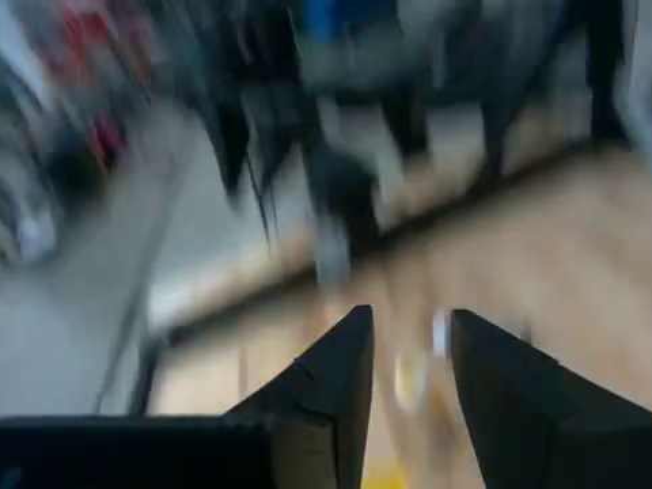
The camera is separated from the surface at column 533, row 291 by 44.4 centimetres.
In this image, the depth of the surface at column 375, row 235 is roughly 60.7 centimetres.
Of the surface at column 549, row 139 and the surface at column 38, row 94, nearest the camera position is the surface at column 549, row 139.
Between the surface at column 375, row 235 and the surface at column 549, row 139, the distance is 27.8 centimetres.
From the viewpoint of this photo, the surface at column 629, row 31 is 47.5 centimetres away.
Comparing the surface at column 444, row 355 and the surface at column 309, row 173, the more distant object is the surface at column 309, row 173.
In the real scene, the surface at column 629, row 31 and the surface at column 38, row 94 are separated by 434.9 centimetres, point to point.
